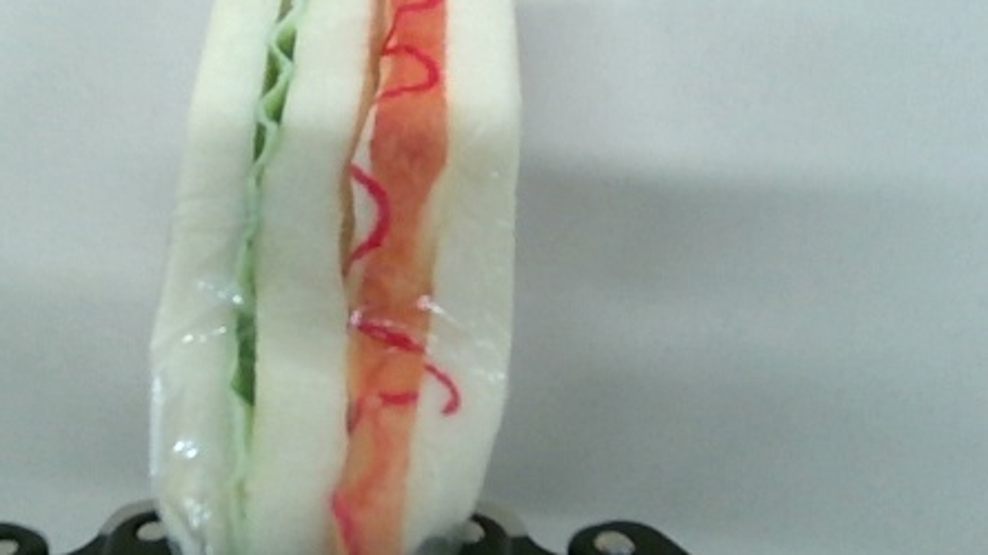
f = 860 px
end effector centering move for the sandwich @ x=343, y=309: right: 0.6 cm, up: 4.6 cm
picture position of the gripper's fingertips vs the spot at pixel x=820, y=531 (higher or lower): higher
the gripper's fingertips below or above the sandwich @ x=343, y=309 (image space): below
